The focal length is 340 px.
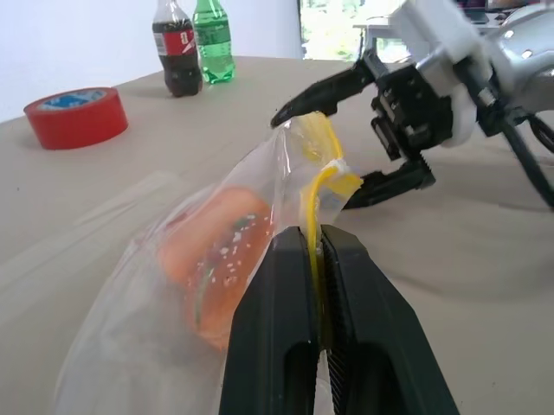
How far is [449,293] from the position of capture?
0.590ft

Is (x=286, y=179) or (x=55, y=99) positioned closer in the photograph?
(x=286, y=179)

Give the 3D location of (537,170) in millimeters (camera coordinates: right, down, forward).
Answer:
(146, -23, 191)

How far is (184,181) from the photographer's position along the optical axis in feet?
1.051

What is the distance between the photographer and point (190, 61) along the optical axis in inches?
21.34

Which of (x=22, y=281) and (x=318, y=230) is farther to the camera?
(x=22, y=281)

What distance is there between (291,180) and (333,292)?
5.9 cm

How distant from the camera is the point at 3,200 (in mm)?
321

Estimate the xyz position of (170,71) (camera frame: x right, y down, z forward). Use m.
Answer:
(-0.172, -0.225, 0.543)

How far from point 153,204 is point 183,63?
0.337m

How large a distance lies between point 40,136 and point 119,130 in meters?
0.092

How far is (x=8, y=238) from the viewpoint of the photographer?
268 mm

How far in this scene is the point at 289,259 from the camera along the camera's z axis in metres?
0.073

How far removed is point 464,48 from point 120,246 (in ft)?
0.817

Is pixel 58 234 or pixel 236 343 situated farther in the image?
pixel 58 234

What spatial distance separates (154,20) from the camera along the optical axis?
0.506m

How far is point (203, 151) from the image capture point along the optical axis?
0.376m

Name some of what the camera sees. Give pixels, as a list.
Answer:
- clear plastic bag [217, 286]
